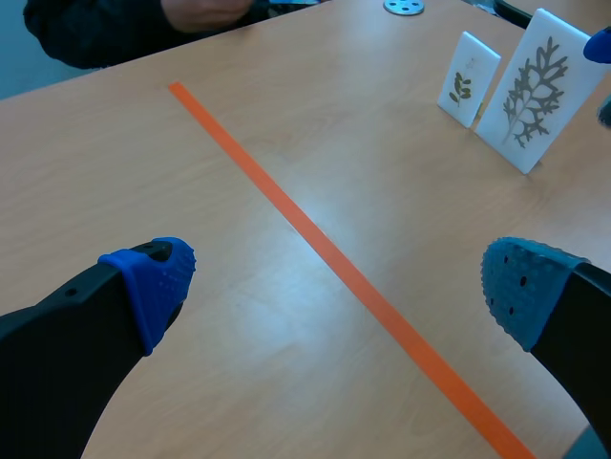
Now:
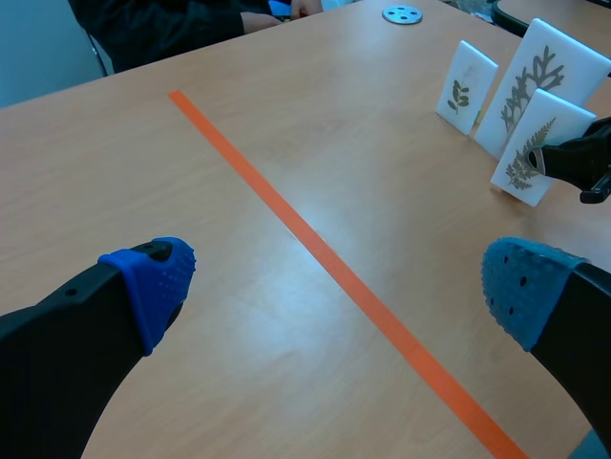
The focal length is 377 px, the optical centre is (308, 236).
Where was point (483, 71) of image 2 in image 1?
[485, 62]
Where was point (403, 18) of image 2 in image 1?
[404, 9]
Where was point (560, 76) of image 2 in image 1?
[564, 67]
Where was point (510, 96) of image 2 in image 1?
[512, 87]
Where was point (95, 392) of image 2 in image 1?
on the gripper
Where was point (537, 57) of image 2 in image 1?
[540, 48]
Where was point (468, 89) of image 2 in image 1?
[470, 81]
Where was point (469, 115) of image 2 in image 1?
[470, 107]
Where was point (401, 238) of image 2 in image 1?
[402, 231]
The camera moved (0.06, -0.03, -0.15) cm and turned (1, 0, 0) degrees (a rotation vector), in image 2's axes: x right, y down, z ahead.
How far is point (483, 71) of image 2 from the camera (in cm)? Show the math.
In image 1: (485, 62)
Lens distortion: small
Corrected for the turn = (485, 62) rotated by (-1, 0, 0) degrees = (484, 70)
Parallax in x = 484 - 483 = 1 px, too small to triangulate
Depth ~ 42.8 cm
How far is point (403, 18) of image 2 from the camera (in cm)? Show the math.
In image 1: (404, 9)
Lens distortion: small
Corrected for the turn = (404, 9) rotated by (-1, 0, 0) degrees = (403, 18)
Parallax in x = 403 - 403 = 0 px, too small to triangulate
Depth ~ 66.2 cm
